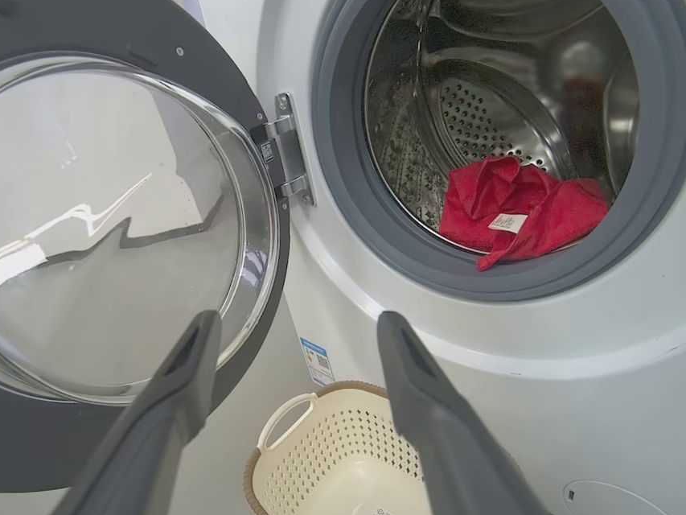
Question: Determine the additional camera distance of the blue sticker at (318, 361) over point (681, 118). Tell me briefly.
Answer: Depth-wise, the blue sticker at (318, 361) exceeds point (681, 118) by 40.1 cm.

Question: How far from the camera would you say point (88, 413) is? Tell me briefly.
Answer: From where the picture was taken, point (88, 413) is about 29.7 cm away.

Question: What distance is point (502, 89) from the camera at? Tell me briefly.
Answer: The camera sees point (502, 89) at a depth of 59.7 cm.

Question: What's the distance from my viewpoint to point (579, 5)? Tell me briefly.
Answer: Seen from the camera, point (579, 5) lies at a depth of 49.7 cm.

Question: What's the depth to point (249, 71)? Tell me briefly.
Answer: In this image, the depth of point (249, 71) is roughly 42.2 cm.

